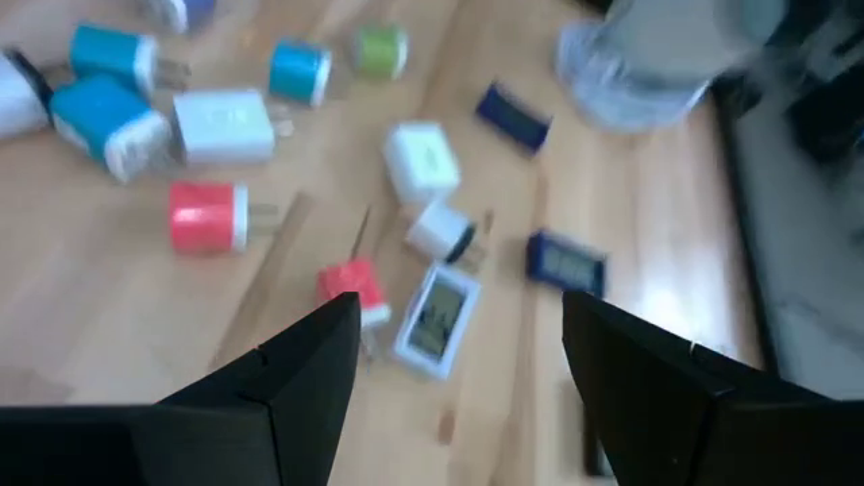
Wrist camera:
### sideways + vertical offset from gripper axis to the white cube at (419,153)
Round it.
left 2 centimeters, up 1 centimeter

### How far does the hand have to reach forward to get level with the white cube at (419,153)?
A. 19 centimeters
B. 77 centimeters
C. 38 centimeters
A

### Find the left/right offset of the red-and-white block at (348,277) relative to the tips of the gripper.
A. right 5 centimeters
B. left 5 centimeters
B

